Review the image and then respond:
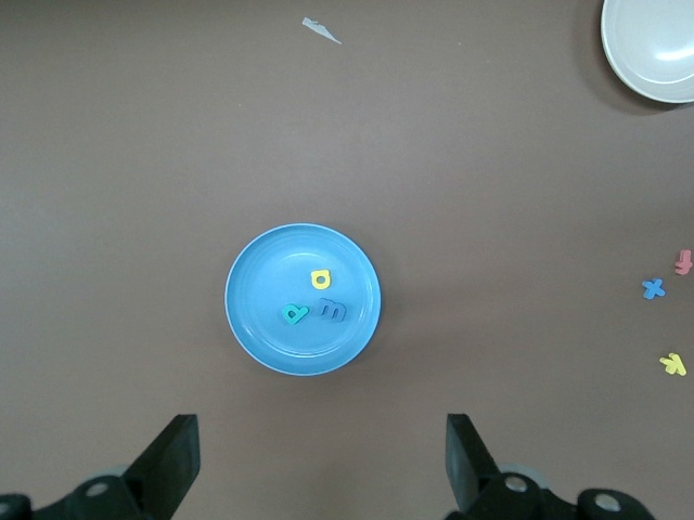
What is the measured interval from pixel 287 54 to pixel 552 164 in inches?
14.30

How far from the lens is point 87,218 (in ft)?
1.780

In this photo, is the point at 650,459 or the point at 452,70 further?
the point at 650,459

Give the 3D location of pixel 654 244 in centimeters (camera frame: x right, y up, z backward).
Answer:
(40.3, 2.7, -55.2)

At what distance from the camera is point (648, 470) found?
0.589m

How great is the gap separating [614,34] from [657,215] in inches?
9.21

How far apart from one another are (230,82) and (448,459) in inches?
20.27

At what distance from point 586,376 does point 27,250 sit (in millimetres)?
768

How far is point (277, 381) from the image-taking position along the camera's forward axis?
22.49 inches

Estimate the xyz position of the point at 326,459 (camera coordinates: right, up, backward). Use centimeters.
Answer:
(-3.3, -27.3, -58.5)

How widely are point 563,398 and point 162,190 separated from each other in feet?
1.990

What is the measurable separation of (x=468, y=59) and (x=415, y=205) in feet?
0.631

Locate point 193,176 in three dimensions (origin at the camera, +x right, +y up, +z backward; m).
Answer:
(-0.201, 0.114, -0.537)

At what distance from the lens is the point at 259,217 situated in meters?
0.544

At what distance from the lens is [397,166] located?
53.7 cm

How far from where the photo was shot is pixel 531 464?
0.587 meters

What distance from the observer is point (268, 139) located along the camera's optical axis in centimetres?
53.2

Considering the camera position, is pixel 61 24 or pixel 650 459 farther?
pixel 650 459

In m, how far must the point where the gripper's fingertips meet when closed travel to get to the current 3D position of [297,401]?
0.433

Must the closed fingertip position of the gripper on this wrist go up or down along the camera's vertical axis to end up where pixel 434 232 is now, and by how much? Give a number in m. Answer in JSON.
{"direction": "up", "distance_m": 0.105}

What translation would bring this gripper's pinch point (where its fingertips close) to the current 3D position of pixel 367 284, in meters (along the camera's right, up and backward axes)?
(0.032, 0.037, -0.377)

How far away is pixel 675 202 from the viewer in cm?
54.5

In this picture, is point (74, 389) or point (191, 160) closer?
point (191, 160)

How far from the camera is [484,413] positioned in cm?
57.8

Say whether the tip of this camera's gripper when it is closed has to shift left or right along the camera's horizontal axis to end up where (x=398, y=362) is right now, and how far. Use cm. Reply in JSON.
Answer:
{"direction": "right", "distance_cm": 7.6}
